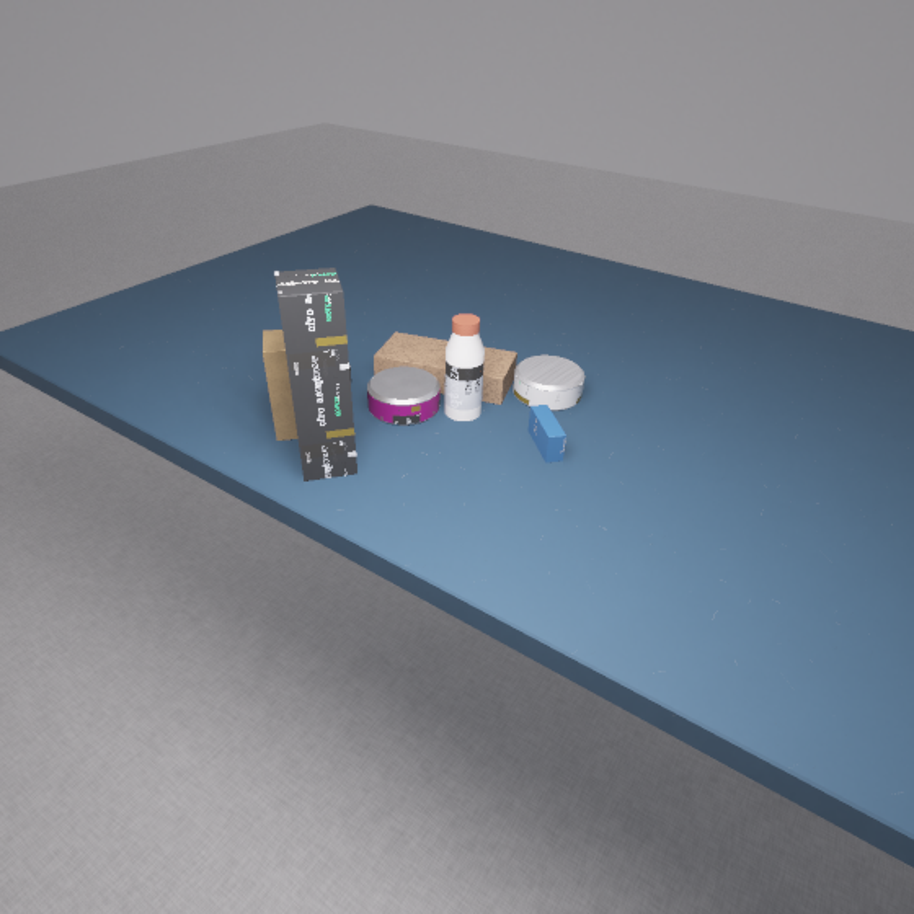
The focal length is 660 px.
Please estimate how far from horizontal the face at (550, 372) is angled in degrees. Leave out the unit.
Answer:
0
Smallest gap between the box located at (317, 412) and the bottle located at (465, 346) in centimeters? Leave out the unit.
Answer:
12.2
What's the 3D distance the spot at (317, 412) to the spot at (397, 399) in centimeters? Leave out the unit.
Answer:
13.1
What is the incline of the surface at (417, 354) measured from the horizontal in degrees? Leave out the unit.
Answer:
1
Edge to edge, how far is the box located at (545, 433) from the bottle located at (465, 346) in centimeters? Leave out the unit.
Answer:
6.2
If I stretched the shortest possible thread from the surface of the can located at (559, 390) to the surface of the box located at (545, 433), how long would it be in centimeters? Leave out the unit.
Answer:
3.6
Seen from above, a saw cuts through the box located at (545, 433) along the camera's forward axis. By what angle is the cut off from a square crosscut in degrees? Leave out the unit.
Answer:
77
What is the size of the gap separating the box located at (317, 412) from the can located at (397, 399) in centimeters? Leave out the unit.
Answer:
5.1
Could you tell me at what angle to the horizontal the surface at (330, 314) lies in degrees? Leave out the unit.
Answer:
90
